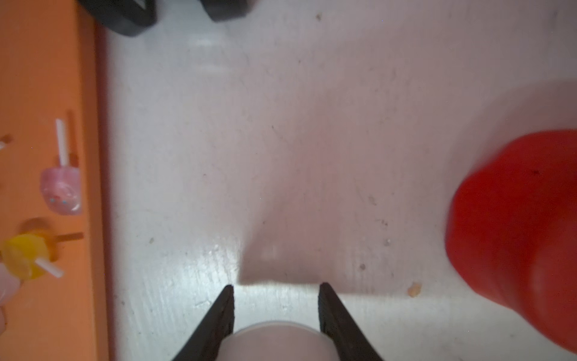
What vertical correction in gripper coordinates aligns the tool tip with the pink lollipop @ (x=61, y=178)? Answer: Shift 1.9 in up.
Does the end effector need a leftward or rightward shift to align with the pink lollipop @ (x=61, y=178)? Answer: The answer is left.
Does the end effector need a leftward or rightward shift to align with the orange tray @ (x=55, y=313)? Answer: The answer is left.
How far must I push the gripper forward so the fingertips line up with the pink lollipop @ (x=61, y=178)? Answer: 0.8 in from the fingertips.
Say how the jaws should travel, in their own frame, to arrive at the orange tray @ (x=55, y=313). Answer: You'd move 4.9 in left, 1.0 in down and 0.2 in forward.
